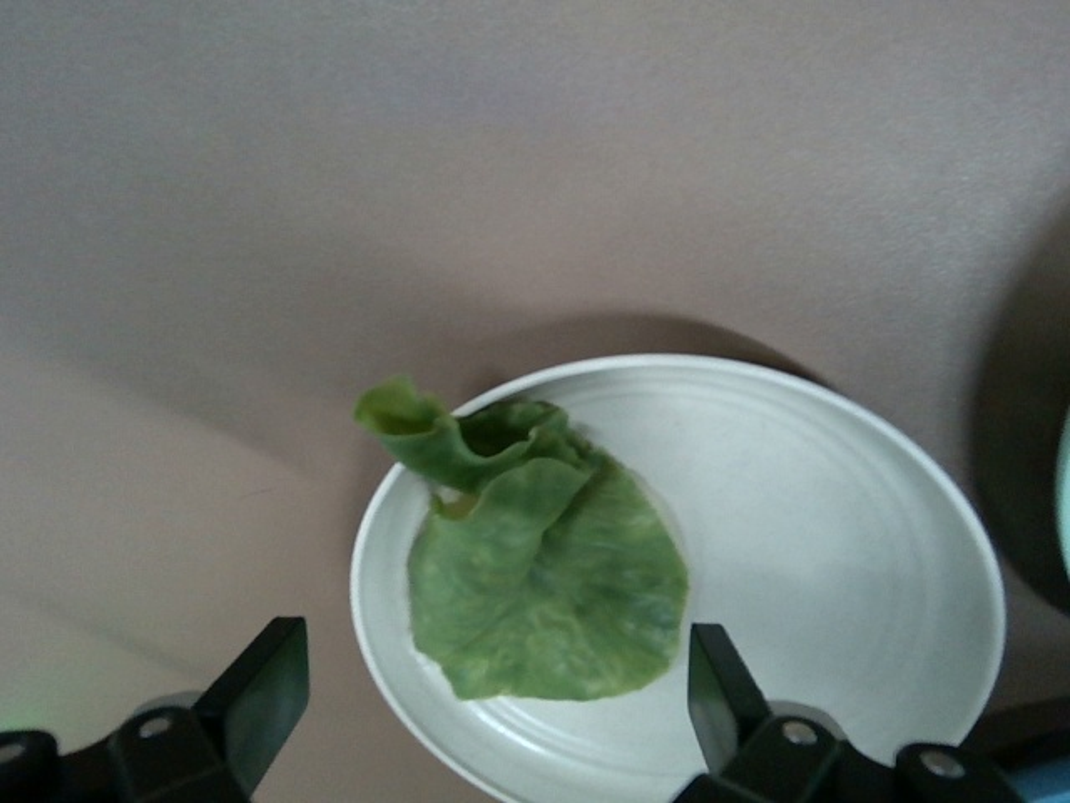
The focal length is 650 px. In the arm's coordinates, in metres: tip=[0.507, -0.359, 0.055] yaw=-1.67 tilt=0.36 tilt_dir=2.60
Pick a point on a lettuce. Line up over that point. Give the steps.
Lettuce: pixel (544, 577)
Going straight down, the gripper lands at: (526, 560)
Error right in the image ~ 0.003 m
Error up in the image ~ -0.015 m
Image right, in the arm's axes = (cos(yaw), sin(yaw)) = (cos(-1.67), sin(-1.67)) = (-0.099, -0.995)
Image up, in the arm's axes = (-sin(yaw), cos(yaw)) = (0.995, -0.099)
Move = error right * image right + error up * image up = 0.003 * (-0.099, -0.995) + (-0.015) * (0.995, -0.099) = (-0.015, -0.002) m
New position = tip + move = (0.507, -0.359) + (-0.015, -0.002) = (0.492, -0.361) m
Distance to move = sqrt((-0.015)**2 + (-0.002)**2) = 0.015 m
Lined up before the move (within 0.02 m)? 0.015 < 0.02, so yes
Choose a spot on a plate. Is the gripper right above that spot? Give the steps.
Plate: pixel (836, 536)
Going straight down, the gripper lands at: (526, 560)
Error right in the image ~ 0.094 m
Error up in the image ~ 0.005 m
Image right, in the arm's axes = (cos(yaw), sin(yaw)) = (cos(-1.67), sin(-1.67)) = (-0.099, -0.995)
Image up, in the arm's axes = (-sin(yaw), cos(yaw)) = (0.995, -0.099)
Move = error right * image right + error up * image up = 0.094 * (-0.099, -0.995) + 0.005 * (0.995, -0.099) = (-0.004, -0.094) m
New position = tip + move = (0.507, -0.359) + (-0.004, -0.094) = (0.503, -0.453) m
Distance to move = sqrt((-0.004)**2 + (-0.094)**2) = 0.094 m
Lined up (within 0.02 m)? 0.094 >= 0.02, so no
